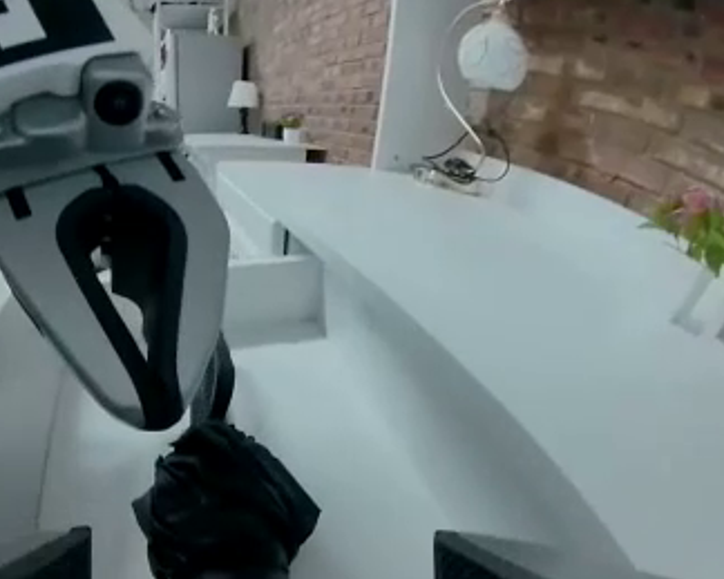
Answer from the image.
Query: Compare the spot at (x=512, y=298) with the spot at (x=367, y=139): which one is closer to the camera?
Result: the spot at (x=512, y=298)
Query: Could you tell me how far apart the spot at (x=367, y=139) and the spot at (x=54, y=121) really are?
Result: The distance is about 143.1 centimetres.
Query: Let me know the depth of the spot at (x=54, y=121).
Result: Roughly 10.2 centimetres from the viewpoint.
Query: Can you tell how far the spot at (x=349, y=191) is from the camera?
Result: Approximately 53.7 centimetres.
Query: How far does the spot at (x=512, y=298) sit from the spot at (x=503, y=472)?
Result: Straight line: 12.6 centimetres.
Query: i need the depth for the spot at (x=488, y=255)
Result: I'd estimate 34.2 centimetres.
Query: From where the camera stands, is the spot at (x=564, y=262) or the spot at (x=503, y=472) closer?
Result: Pretty sure it's the spot at (x=503, y=472).
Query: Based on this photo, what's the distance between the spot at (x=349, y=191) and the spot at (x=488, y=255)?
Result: It's about 26.4 centimetres.
